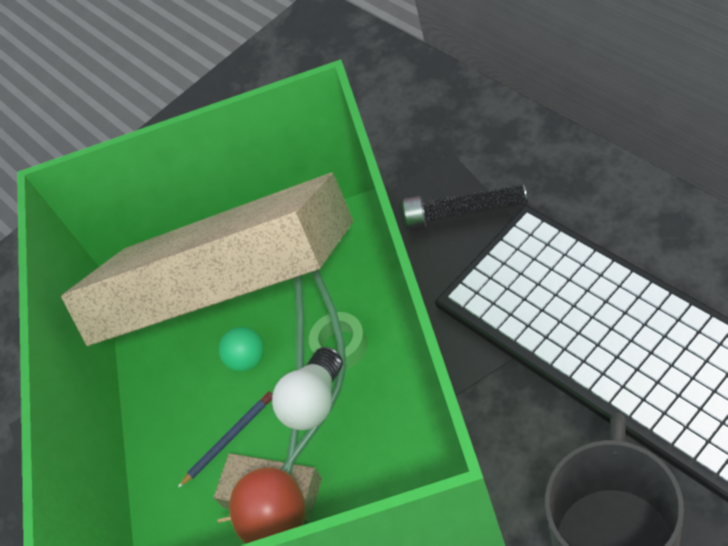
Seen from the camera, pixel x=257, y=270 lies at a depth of 71.1 centimeters.
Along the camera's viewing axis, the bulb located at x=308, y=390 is 70.0 centimeters out.
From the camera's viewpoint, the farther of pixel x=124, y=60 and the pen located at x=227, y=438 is pixel x=124, y=60.
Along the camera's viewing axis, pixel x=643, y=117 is 110.4 centimeters out.
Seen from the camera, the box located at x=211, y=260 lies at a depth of 71.6 centimeters.
